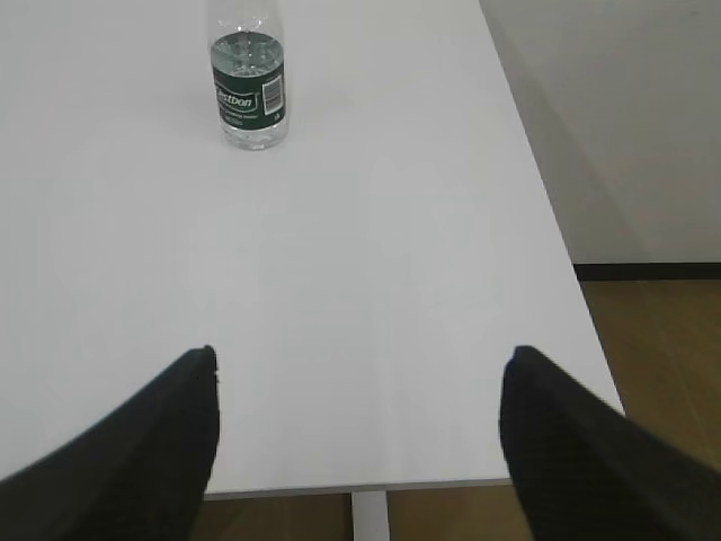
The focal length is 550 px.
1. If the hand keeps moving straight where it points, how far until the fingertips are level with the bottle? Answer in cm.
33.1cm
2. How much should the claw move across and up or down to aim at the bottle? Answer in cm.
left 7.4cm, up 1.9cm
